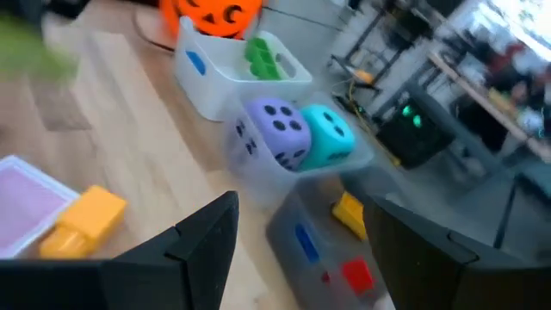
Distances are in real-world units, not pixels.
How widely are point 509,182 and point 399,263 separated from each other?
5.43m

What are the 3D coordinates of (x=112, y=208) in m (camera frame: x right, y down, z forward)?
(-0.132, 0.043, 0.225)

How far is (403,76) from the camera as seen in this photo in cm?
320.3

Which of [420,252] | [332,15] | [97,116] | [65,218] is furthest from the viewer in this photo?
[332,15]

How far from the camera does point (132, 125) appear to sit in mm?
328

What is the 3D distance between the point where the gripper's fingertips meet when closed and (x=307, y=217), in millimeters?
161

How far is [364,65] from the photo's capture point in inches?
139.78

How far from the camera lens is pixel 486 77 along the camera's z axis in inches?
103.66

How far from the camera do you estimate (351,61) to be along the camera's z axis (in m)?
3.56

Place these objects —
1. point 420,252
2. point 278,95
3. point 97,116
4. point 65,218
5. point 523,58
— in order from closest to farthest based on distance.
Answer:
point 420,252 → point 65,218 → point 97,116 → point 278,95 → point 523,58

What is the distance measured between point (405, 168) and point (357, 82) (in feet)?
3.70

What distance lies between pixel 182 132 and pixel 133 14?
0.28 m

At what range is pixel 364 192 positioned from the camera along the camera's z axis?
41.7 centimetres

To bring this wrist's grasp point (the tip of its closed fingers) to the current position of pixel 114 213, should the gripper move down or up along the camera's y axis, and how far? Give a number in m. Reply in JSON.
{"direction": "down", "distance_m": 0.028}

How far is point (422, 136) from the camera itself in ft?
8.51

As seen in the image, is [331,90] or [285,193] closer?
[285,193]

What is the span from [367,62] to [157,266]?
3.86 m

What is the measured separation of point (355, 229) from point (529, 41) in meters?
3.33

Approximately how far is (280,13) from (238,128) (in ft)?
13.41

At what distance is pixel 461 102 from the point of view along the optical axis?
2724 millimetres

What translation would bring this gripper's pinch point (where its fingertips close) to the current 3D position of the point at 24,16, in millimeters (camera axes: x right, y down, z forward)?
(-149, -95, 44)

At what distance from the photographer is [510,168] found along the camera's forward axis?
2378mm

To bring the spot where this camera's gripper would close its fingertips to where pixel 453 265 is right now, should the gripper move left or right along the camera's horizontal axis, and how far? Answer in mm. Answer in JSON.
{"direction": "right", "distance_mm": 28}

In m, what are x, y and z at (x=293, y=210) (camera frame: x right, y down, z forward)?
(0.017, 0.054, 0.278)

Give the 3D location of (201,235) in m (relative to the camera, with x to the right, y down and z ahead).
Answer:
(-0.018, 0.020, 0.070)

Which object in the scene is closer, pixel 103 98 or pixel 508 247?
pixel 103 98

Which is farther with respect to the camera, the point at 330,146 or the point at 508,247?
the point at 508,247
